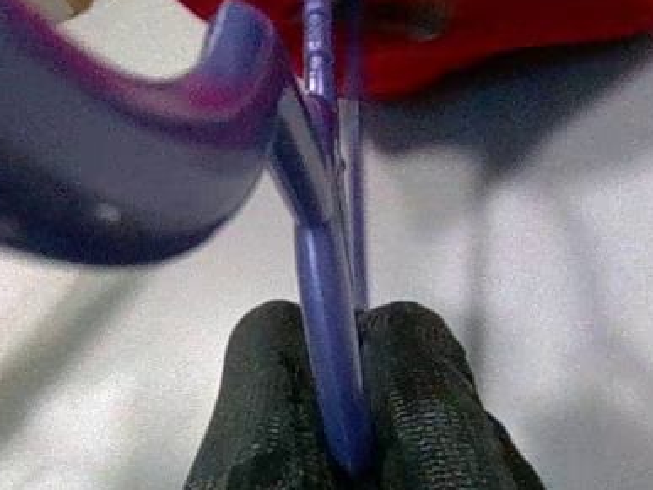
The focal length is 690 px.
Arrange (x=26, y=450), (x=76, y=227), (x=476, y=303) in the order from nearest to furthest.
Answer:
(x=76, y=227)
(x=476, y=303)
(x=26, y=450)

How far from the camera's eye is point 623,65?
290mm

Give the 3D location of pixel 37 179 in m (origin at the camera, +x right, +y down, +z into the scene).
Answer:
(-0.022, -0.005, 0.051)

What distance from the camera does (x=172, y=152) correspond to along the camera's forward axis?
57 millimetres

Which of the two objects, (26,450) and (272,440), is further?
(26,450)

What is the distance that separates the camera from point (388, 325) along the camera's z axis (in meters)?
0.081

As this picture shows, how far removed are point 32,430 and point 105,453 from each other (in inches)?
2.23

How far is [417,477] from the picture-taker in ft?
0.204

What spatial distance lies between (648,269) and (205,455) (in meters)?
0.189

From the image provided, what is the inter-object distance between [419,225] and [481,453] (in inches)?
8.68

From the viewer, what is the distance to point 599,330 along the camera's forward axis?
0.210 metres

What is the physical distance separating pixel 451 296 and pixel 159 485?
0.420ft

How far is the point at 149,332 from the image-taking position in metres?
0.320

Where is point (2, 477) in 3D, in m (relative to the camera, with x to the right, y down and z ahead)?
(-0.144, 0.103, 0.296)

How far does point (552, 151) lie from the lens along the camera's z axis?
0.275 meters

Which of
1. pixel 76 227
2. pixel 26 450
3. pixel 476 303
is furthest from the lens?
pixel 26 450

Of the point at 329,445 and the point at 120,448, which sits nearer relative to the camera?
the point at 329,445

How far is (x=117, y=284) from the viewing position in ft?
1.188

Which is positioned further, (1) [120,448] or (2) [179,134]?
(1) [120,448]

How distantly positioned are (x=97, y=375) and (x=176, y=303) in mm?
50

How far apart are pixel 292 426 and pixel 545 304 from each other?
0.177m

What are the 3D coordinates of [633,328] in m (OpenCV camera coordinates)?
(0.090, 0.025, 0.206)

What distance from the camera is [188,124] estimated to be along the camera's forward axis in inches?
2.33
